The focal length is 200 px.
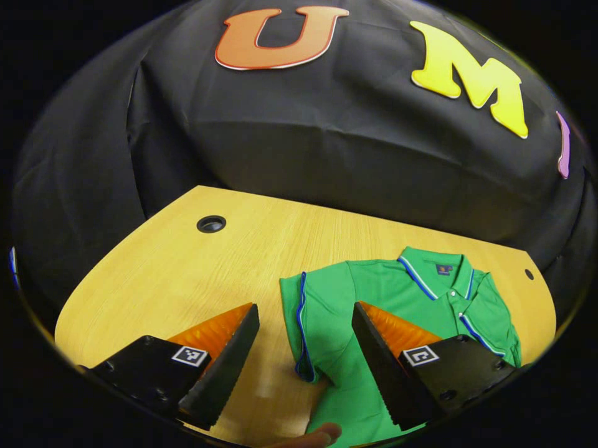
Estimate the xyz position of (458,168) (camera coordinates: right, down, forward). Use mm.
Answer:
(341, -140, 312)

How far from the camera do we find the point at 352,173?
38.1 centimetres

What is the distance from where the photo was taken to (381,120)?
0.308m

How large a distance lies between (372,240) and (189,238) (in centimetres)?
31.9

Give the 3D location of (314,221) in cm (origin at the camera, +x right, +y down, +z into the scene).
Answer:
(3.0, -0.6, 38.1)

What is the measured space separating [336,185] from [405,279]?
24.9 cm

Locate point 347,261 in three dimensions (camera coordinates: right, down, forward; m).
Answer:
(0.071, 0.063, 0.284)

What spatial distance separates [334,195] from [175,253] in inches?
12.93

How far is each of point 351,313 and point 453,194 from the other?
0.379 m

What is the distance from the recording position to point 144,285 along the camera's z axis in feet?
0.645

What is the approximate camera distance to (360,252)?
0.314 meters

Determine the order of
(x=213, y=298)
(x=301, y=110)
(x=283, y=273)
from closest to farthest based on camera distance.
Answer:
(x=213, y=298) < (x=283, y=273) < (x=301, y=110)

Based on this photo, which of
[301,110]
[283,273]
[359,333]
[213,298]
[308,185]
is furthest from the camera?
[308,185]

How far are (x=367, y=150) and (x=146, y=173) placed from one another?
0.587 metres

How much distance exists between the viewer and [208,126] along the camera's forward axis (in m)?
0.363

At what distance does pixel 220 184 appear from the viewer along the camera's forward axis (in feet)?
1.483

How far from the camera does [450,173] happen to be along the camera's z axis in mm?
326

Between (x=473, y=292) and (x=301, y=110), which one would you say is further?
(x=301, y=110)

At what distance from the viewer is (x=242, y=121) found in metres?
0.351

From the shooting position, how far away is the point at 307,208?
41.9cm

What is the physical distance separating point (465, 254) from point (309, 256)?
0.369 meters

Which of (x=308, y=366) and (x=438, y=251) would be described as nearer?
(x=308, y=366)

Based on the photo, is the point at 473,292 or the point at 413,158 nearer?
the point at 473,292
